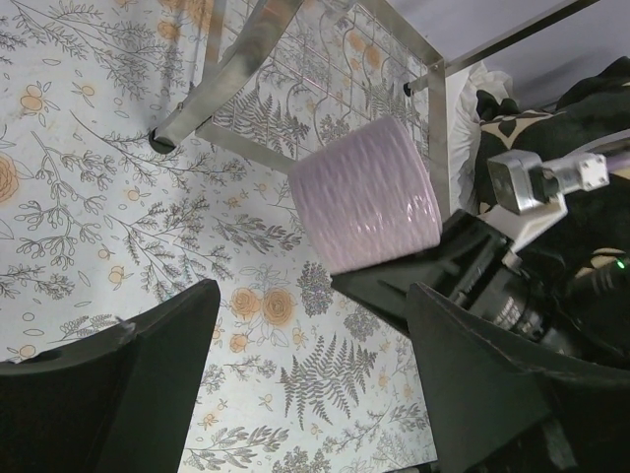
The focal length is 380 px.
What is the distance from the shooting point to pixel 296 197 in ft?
0.837

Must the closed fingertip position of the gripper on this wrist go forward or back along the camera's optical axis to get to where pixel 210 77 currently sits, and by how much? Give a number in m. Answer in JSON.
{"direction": "forward", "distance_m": 0.104}

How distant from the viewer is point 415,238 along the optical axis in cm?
25.5

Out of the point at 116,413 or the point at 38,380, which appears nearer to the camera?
the point at 38,380

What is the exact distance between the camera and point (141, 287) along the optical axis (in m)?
0.311

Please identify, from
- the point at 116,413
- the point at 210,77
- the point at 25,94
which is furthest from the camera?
the point at 25,94

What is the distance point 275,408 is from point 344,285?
0.172 meters

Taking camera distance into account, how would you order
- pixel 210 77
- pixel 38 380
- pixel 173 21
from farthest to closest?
pixel 173 21
pixel 210 77
pixel 38 380

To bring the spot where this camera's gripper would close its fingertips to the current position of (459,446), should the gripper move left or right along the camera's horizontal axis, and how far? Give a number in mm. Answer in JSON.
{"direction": "right", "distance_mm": 39}

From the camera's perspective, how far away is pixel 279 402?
0.384 metres

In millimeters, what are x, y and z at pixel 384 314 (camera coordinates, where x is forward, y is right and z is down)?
(295, 52, 56)

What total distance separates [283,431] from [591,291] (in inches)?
11.75

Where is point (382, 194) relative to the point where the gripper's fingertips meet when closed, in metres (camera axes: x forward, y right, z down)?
(0.092, 0.045, -0.048)

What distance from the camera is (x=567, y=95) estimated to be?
73.8cm

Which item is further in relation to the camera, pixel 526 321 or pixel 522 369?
pixel 526 321

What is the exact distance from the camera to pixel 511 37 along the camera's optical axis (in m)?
0.527

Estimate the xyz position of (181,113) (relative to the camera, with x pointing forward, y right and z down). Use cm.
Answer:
(28.9, -10.3, -9.7)

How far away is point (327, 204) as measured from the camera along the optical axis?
0.248 m

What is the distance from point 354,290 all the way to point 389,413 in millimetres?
284

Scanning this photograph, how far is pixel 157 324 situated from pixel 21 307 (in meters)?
0.227

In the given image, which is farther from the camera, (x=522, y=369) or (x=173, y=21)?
(x=173, y=21)

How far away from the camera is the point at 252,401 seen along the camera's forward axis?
0.364 m

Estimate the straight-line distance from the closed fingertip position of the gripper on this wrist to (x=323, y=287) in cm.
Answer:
30.3

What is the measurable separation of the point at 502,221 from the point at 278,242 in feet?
0.731

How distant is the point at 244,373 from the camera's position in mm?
363

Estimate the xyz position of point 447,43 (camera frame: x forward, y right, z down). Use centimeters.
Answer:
(75.2, 25.8, -39.2)

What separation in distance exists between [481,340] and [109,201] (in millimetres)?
303
